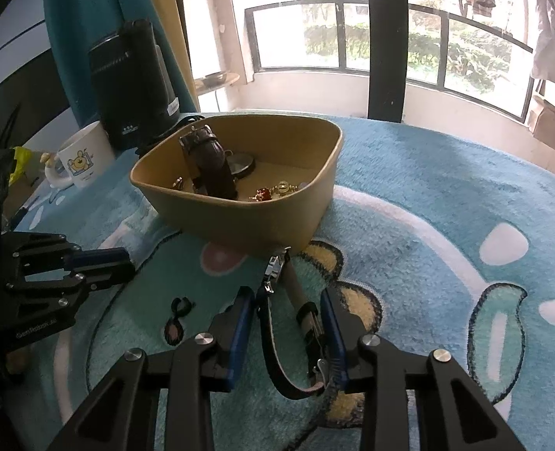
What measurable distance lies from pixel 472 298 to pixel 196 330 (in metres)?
0.169

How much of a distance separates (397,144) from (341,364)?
24.4 cm

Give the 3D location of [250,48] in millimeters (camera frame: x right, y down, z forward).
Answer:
(-238, -1455, 1570)

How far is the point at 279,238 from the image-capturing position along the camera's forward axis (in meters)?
0.135

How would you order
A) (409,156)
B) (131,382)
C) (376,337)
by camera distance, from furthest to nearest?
(409,156) → (376,337) → (131,382)

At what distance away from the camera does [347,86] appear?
1445mm

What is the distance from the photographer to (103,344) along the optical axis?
12.1 centimetres

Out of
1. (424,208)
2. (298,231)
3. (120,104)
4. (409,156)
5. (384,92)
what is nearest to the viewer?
(298,231)

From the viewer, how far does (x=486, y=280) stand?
4.28 inches

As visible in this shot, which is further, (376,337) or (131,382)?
(376,337)

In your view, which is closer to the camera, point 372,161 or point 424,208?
point 424,208

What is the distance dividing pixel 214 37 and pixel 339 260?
2024 mm

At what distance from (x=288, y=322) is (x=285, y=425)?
5.7 centimetres

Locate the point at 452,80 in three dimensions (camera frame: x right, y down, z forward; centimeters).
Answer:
(116.4, -101.0, 106.8)

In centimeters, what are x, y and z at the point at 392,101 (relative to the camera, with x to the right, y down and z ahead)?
(19.6, -21.9, 34.0)

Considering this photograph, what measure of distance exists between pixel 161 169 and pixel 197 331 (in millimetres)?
150

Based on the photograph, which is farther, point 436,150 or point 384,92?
point 384,92

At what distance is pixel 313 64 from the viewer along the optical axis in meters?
1.516

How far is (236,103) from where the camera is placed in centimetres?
193.3

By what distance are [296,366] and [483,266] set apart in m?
0.139

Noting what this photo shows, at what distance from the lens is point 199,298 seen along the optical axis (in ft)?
0.462

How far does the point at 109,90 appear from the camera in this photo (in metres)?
0.267

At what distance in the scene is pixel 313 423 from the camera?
81 millimetres
